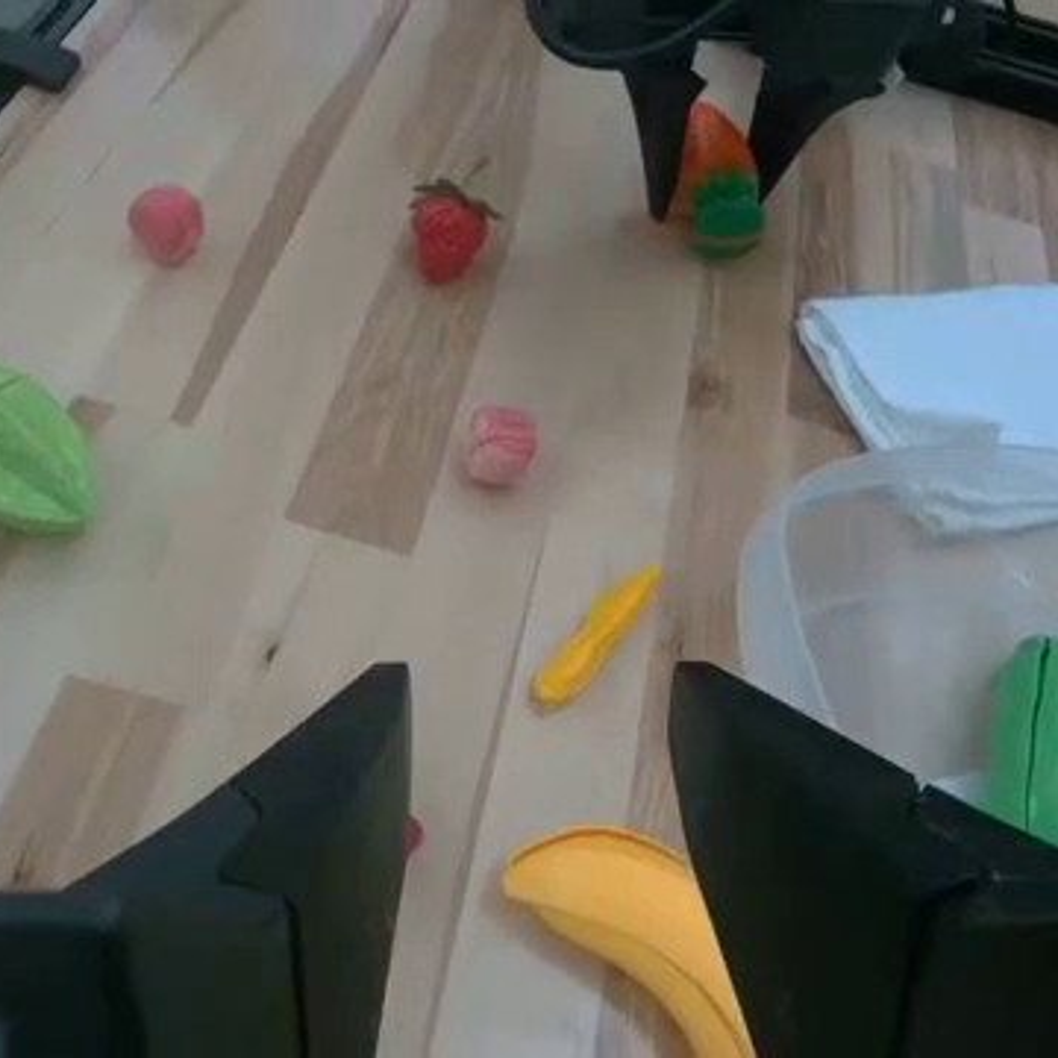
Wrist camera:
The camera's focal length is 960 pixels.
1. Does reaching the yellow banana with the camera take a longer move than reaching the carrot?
no
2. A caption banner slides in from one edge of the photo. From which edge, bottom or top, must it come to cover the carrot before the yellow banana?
top
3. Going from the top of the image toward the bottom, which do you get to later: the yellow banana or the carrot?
the yellow banana
